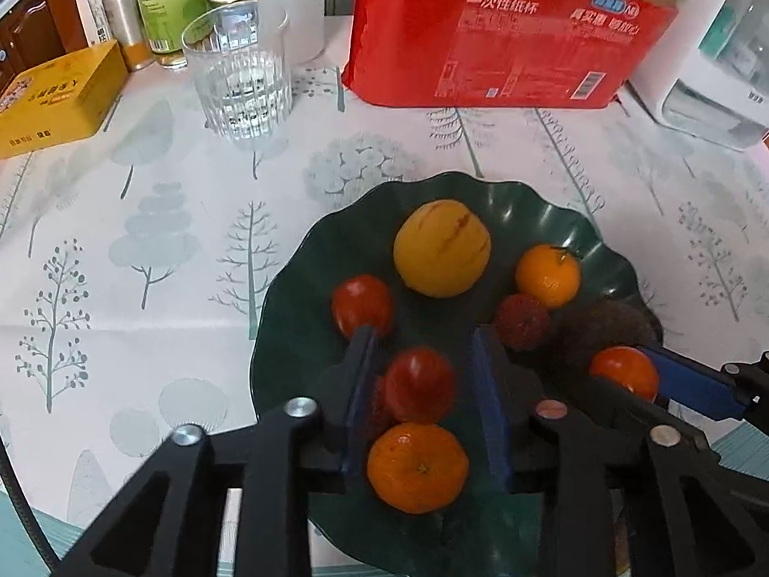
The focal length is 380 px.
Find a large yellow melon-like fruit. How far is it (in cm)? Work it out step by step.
Location: (442, 247)
Endpoints: (408, 288), (474, 214)
Span in pixels = sqrt((474 - 408)^2 + (288 - 214)^2) = 99 px
Real span ≈ 5.2 cm
Distance from the camera = focal length * real span / span in pixels = 380 * 5.2 / 99 = 20.0 cm
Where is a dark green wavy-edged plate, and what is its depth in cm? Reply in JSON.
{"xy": [311, 317], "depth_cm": 19.3}
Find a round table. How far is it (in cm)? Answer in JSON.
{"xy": [112, 193], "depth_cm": 22.6}
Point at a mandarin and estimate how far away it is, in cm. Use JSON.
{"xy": [418, 467], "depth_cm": 14.3}
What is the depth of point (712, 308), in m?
0.258
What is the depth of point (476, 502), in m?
0.165
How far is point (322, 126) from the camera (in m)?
0.288
